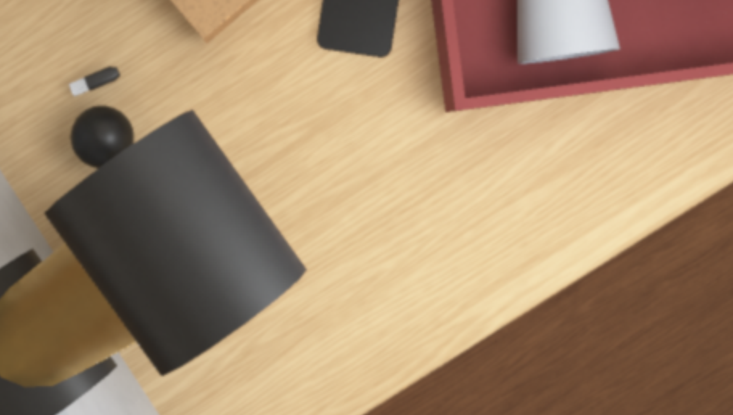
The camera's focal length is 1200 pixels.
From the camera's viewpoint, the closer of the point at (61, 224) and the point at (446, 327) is the point at (61, 224).
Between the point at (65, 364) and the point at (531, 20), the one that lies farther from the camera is the point at (531, 20).
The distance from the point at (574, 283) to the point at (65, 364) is 1404 mm.
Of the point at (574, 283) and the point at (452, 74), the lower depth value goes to the point at (452, 74).
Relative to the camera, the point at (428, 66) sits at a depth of 1099 mm.
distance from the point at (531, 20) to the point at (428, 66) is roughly 111 mm
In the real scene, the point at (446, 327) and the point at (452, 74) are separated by 239 mm, point to point.
